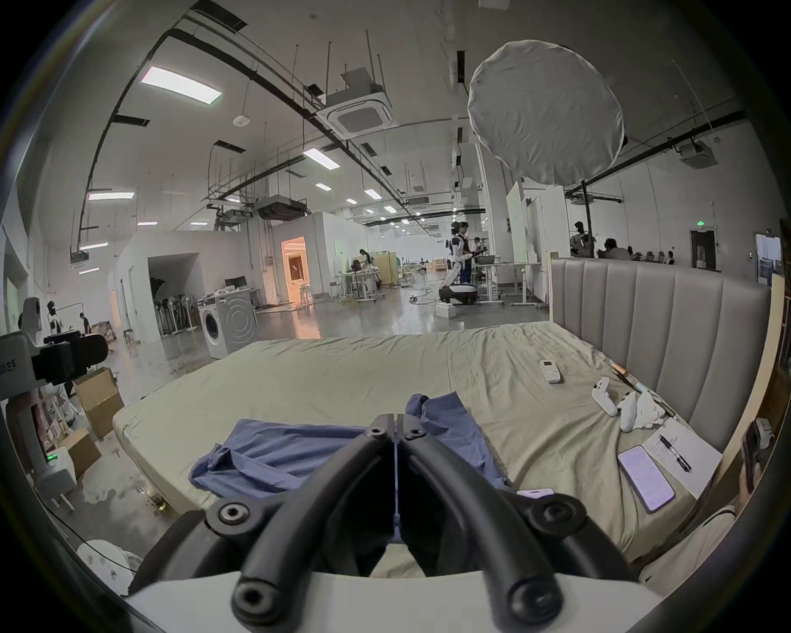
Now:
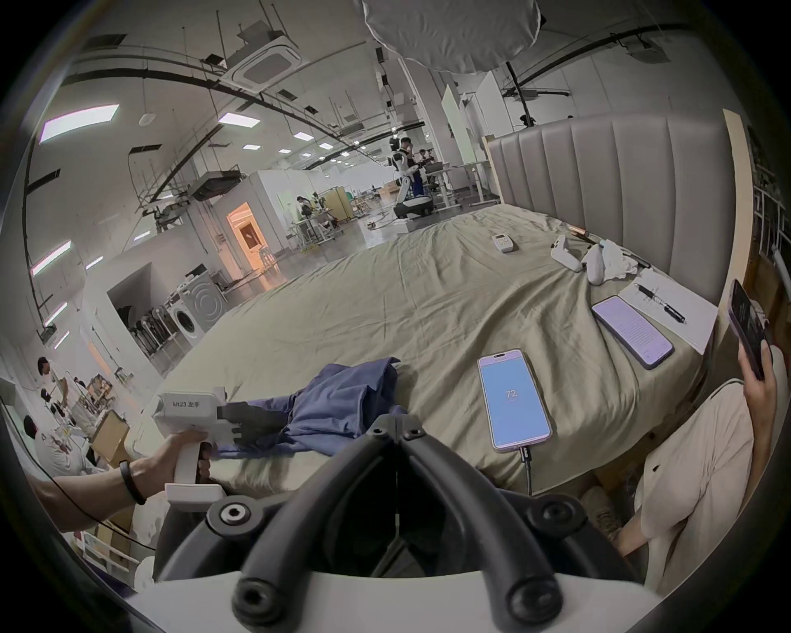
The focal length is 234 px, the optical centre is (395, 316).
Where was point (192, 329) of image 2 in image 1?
[215, 336]
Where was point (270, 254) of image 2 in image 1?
[309, 293]
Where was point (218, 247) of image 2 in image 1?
[264, 268]
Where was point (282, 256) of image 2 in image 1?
[320, 299]
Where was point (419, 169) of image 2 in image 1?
[472, 258]
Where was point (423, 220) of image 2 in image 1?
[464, 308]
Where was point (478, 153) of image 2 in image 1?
[530, 254]
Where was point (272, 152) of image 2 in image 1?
[340, 198]
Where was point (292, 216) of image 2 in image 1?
[341, 265]
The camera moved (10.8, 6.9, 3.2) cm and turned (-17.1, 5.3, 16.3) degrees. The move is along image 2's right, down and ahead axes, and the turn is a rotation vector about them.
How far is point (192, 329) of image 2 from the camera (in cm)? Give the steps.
In image 1: (215, 336)
Lens distortion: too large to triangulate
Estimated depth ≈ 222.8 cm
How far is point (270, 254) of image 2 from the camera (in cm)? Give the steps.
In image 1: (309, 293)
Lens distortion: too large to triangulate
Estimated depth ≈ 645.7 cm
